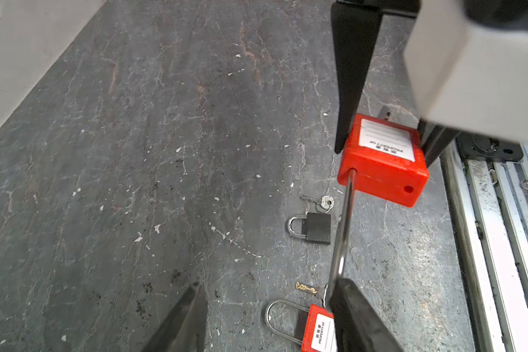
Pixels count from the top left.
Input: If a plan requires the red padlock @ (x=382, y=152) to be right of the gripper in the camera view, is that requirement met?
Output: Yes
Input: Rejecting the object shown lower in the frame, which of the lock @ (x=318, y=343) or the red padlock would be chosen?
Output: The red padlock
Input: Scanning the photo from its left edge to its right, does the centre come before or after the red padlock?
Output: Before
Input: To nudge the lock with the gripper, which way should the gripper head, left or right, from the camera's view?
Output: Right
Input: Ranking the objects by how close they appear to the image's bottom edge, closest first, does the lock rank above the red padlock?
Output: Yes
Input: If a second camera were placed far out along the first camera's view direction, facing back at it, which object would it see as more distant, the lock or the red padlock?
Output: The red padlock
